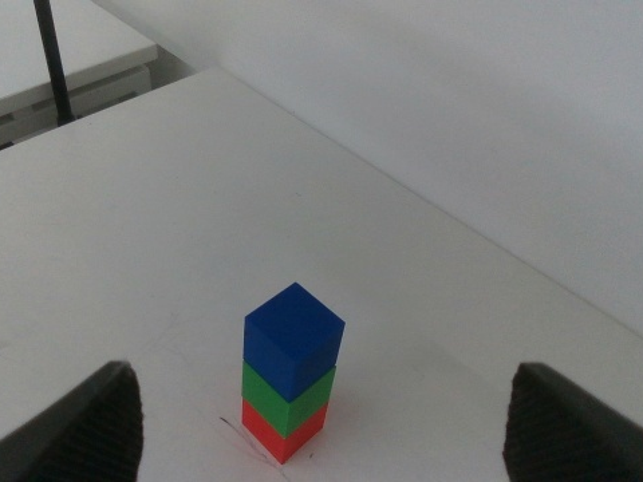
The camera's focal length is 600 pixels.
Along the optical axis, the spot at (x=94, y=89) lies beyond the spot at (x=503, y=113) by 266 mm.
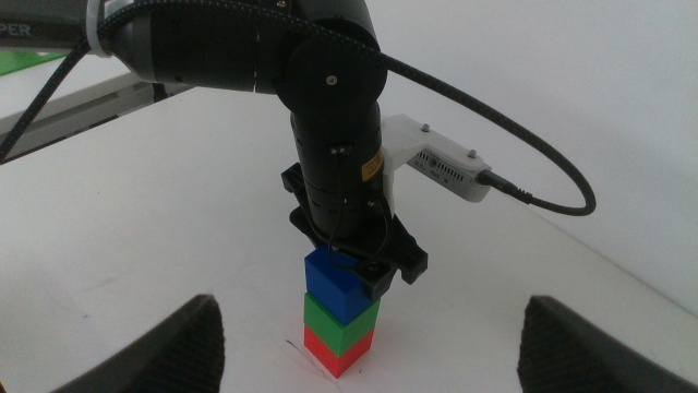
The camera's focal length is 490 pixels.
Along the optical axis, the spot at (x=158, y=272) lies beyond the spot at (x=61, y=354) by 78 mm.
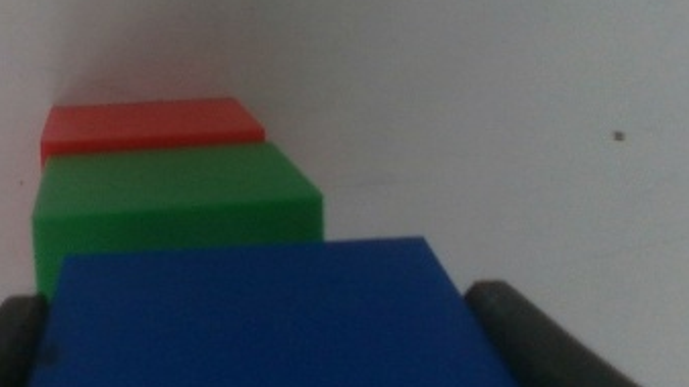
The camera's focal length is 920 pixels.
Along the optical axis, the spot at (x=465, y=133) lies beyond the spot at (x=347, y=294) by 133 mm.
